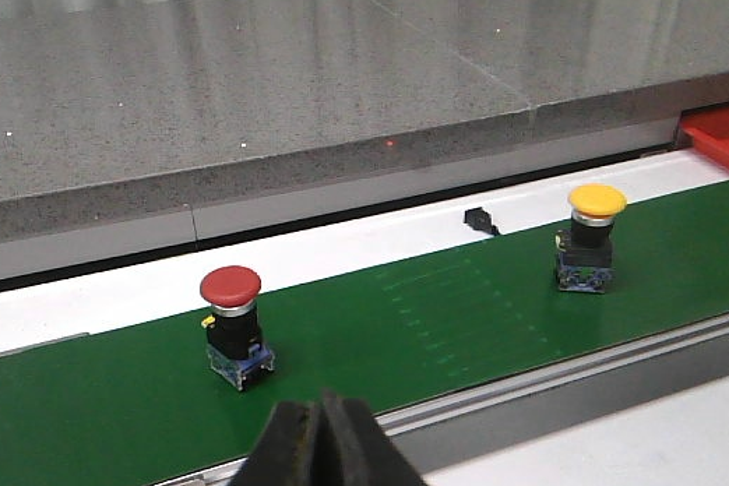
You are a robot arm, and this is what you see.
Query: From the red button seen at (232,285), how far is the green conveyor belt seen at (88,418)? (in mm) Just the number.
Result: 127
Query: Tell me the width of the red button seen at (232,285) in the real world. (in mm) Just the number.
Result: 37
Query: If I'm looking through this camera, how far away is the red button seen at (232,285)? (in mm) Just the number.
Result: 417
